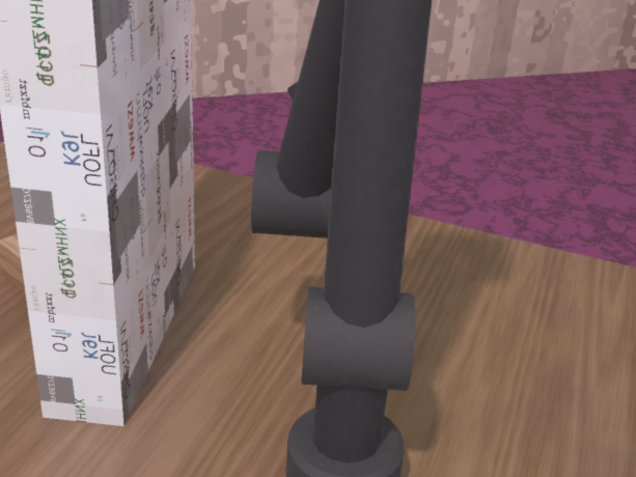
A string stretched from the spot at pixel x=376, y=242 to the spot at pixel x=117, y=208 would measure 6.4 inches.
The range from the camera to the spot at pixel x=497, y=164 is 106.9 inches.
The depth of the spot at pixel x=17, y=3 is 16.7 inches.
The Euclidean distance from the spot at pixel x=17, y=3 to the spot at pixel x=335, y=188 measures 7.2 inches.
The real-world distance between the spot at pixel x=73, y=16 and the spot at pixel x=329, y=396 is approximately 9.6 inches.
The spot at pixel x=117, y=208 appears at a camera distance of 19.6 inches.
